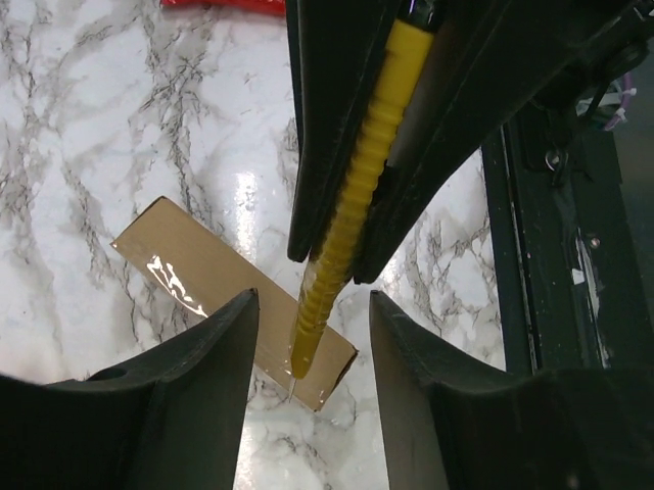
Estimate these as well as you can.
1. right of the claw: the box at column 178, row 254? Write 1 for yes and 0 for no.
0
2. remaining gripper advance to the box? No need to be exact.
approx. 94mm
